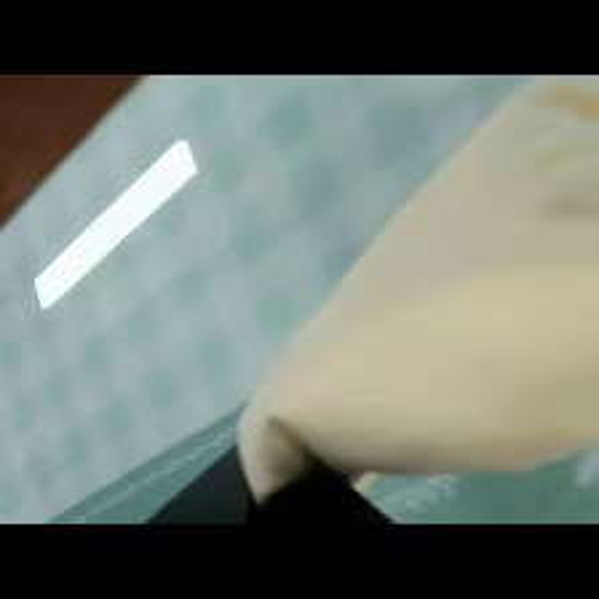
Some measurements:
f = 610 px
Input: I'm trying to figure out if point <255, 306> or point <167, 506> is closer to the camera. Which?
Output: Closer: point <167, 506>
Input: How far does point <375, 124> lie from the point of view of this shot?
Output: Close to 515 millimetres.
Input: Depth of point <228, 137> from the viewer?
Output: Maybe 610 millimetres.
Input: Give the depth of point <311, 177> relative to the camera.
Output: It's about 548 millimetres away.
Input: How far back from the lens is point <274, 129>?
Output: The depth is 577 millimetres.
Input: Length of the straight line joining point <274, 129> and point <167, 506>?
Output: Roughly 497 millimetres.
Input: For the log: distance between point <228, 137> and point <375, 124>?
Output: About 161 millimetres, straight-line.
